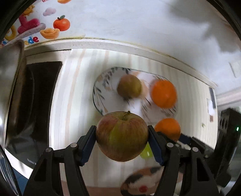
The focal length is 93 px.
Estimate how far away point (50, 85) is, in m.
0.22
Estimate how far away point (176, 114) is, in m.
0.30
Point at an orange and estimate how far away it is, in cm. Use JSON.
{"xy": [164, 93], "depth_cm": 22.3}
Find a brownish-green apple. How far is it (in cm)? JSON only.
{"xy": [129, 86], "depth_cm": 21.2}
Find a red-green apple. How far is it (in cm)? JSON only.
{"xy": [122, 136], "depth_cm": 8.0}
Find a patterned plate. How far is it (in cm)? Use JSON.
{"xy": [102, 84], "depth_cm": 24.9}
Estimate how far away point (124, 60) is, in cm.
29.7
